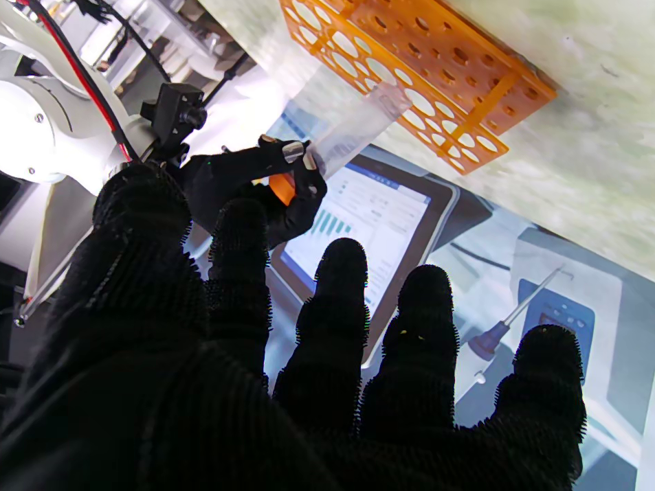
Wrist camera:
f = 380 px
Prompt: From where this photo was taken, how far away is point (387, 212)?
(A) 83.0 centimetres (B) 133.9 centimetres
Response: A

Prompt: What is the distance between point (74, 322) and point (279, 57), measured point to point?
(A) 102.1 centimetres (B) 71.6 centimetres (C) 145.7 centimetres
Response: B

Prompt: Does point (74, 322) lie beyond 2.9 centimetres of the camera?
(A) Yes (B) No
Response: A

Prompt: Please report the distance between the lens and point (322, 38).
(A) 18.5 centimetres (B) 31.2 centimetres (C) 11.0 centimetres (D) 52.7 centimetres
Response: B

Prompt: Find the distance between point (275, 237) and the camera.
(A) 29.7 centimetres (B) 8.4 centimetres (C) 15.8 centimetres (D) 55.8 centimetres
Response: A

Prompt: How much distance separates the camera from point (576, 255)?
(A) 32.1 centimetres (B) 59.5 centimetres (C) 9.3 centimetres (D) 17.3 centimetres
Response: B

